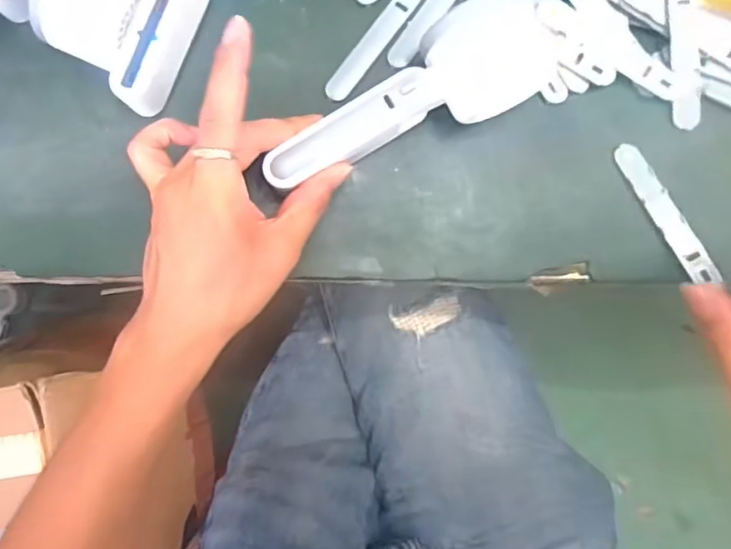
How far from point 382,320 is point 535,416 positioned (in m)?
0.130

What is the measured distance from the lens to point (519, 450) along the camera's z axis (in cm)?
44.8

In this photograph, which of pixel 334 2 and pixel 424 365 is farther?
pixel 424 365

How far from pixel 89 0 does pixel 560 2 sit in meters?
0.282

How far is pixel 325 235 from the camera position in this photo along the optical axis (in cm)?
34.3

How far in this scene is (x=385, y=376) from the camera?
0.450 metres

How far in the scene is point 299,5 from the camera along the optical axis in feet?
1.165

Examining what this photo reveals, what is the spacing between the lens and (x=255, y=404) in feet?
1.694

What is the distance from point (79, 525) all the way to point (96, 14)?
282 mm

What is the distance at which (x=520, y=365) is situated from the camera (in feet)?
1.556

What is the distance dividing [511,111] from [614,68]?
65 millimetres

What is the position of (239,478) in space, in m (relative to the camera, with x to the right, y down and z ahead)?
(-0.101, 0.156, 0.455)

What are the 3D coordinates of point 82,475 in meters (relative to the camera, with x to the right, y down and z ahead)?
(-0.146, 0.102, 0.287)

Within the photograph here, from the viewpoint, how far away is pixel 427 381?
449 mm

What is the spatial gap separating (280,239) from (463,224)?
0.375 ft

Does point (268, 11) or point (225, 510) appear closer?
point (268, 11)

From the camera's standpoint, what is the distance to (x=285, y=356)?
1.718ft

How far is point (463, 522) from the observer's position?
448 millimetres

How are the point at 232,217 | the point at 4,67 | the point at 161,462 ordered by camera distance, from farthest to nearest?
the point at 161,462, the point at 4,67, the point at 232,217

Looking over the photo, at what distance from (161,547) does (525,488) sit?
36.8 cm

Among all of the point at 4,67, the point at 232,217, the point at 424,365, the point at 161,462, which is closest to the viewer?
the point at 232,217

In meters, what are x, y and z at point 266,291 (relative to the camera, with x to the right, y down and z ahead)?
(-0.055, 0.009, 0.309)

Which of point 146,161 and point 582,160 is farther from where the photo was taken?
point 582,160
